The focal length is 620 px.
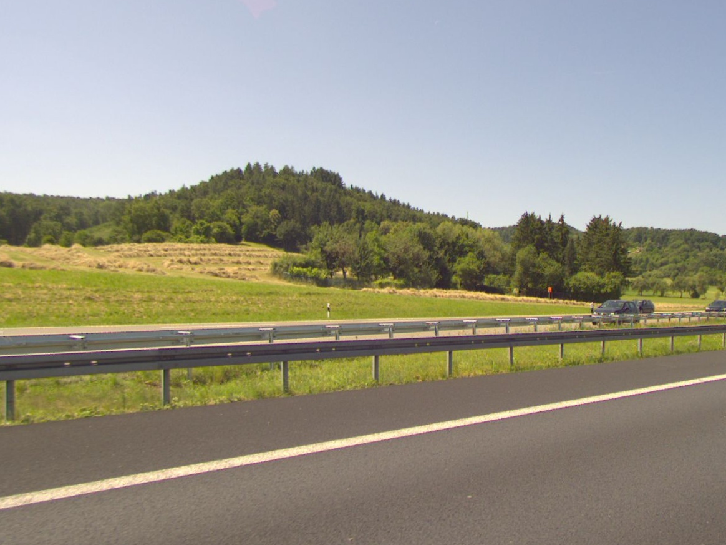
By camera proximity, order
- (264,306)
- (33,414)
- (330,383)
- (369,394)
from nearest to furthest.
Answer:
1. (33,414)
2. (369,394)
3. (330,383)
4. (264,306)

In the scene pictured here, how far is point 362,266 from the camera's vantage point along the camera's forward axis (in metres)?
79.9

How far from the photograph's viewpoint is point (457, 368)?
13063 mm

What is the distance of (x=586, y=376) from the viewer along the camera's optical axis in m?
12.2

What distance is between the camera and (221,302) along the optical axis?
39.0 meters

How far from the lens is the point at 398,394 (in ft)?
32.0

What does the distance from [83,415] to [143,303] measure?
2885 centimetres

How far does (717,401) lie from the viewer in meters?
9.23

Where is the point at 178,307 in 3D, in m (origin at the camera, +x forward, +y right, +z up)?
(36.13, -10.62, -1.96)

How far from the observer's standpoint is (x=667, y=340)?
70.5 feet

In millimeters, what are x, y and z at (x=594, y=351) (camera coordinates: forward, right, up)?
(17567, 6694, -2185)

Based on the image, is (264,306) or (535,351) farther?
(264,306)

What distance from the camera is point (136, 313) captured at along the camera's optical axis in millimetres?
34069

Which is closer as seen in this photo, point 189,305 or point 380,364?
point 380,364

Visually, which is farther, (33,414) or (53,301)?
(53,301)

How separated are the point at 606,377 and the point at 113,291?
30.1m

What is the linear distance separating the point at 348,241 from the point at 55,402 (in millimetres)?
59839

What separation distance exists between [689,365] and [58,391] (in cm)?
1326

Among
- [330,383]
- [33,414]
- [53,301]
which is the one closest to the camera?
[33,414]

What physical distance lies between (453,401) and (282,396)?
2.83 metres

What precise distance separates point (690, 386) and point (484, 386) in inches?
144

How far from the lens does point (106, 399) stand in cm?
939

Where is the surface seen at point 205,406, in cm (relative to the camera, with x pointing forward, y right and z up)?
(873, -220, -181)
